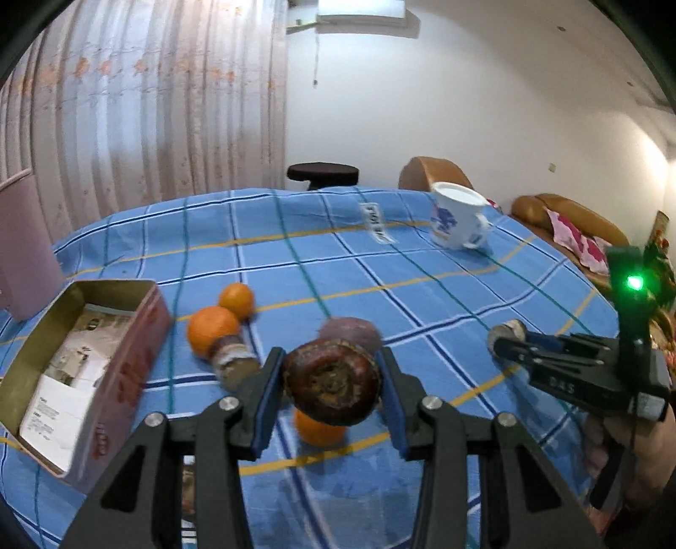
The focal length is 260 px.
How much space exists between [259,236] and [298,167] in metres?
1.863

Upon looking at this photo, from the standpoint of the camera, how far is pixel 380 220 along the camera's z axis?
0.428 meters

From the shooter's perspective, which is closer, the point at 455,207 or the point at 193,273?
the point at 193,273

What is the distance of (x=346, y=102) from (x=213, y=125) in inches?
52.98

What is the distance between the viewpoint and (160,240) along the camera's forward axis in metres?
0.337

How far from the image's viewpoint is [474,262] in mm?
371

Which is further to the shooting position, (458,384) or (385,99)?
(385,99)

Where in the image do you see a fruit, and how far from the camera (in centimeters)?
(352,333), 17.3 centimeters

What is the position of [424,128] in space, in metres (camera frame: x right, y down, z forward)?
(0.877, -1.508, 1.967)

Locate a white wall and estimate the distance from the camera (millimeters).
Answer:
[485, 105], 1686 millimeters

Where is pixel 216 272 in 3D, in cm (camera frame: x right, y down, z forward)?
(-14.3, -2.0, 30.0)

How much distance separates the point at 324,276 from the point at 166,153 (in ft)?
4.234

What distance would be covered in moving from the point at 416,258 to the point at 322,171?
1764mm

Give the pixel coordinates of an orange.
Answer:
(319, 428)

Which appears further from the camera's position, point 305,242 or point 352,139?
point 352,139

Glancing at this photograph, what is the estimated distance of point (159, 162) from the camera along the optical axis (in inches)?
38.60

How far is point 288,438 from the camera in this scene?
0.147m

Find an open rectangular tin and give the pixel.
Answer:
[85, 375]

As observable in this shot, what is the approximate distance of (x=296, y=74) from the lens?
1819mm

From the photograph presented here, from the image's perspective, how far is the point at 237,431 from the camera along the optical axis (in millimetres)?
67

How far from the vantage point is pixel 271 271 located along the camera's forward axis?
30.8 cm
